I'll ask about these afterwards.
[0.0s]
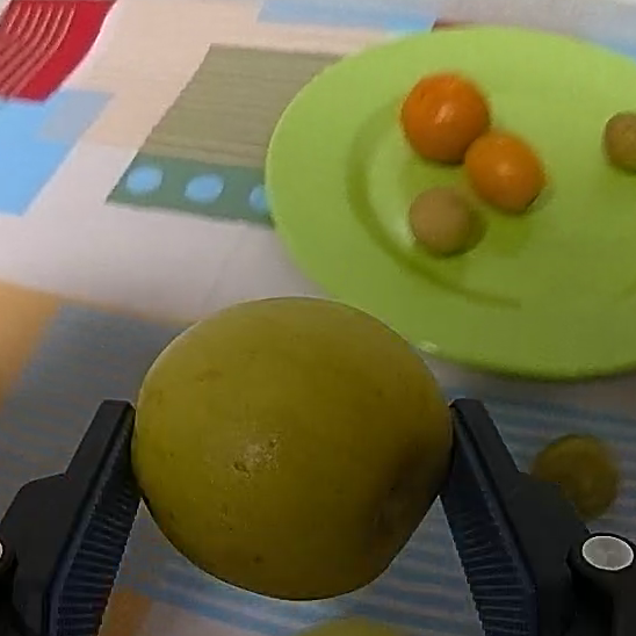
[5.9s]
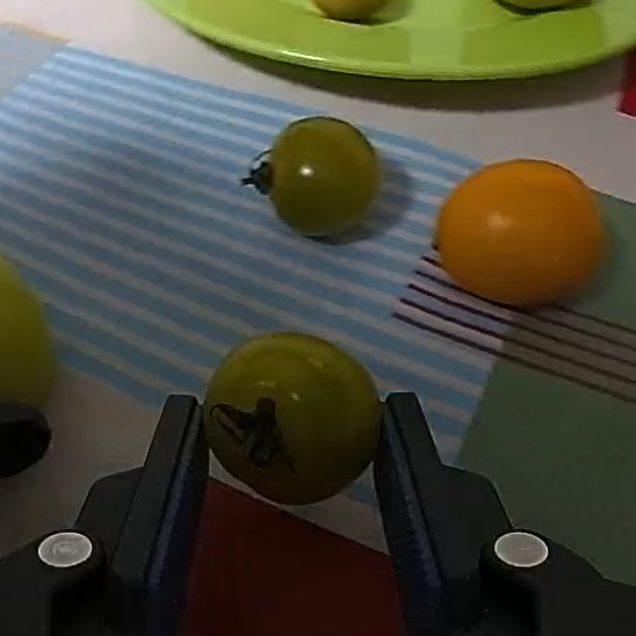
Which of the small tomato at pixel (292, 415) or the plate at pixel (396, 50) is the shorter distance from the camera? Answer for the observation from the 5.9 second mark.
The small tomato.
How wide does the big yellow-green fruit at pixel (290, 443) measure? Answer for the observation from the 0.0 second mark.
The big yellow-green fruit at pixel (290, 443): about 48 mm.
